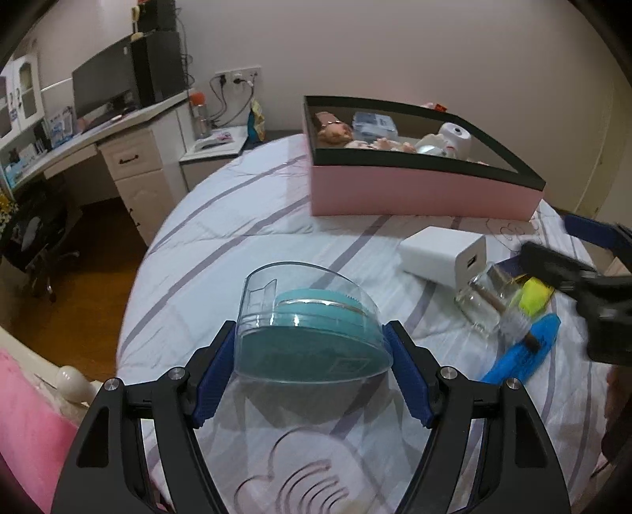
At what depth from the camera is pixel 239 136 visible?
105.0cm

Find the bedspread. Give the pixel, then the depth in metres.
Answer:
(237, 221), 0.187 metres

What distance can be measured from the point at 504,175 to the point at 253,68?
127.1cm

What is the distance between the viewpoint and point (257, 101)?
1080 mm

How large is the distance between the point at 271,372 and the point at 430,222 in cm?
17.8

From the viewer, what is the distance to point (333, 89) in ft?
3.453

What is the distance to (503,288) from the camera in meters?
0.137

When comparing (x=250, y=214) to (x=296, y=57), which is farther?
(x=296, y=57)

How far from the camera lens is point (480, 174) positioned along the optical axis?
0.169 m

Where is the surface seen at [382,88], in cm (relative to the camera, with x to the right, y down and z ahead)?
(39.4, -93.0, 103.7)

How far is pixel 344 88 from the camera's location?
1049mm

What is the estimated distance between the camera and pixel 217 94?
1014 mm

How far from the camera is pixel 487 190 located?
0.181 m

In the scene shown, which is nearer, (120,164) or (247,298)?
(247,298)

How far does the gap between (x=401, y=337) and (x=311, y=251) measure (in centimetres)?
9.0

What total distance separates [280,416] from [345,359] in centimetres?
4.3

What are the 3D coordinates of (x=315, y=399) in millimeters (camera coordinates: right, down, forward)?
(3, 66, 102)

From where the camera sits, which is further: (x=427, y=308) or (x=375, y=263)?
(x=375, y=263)
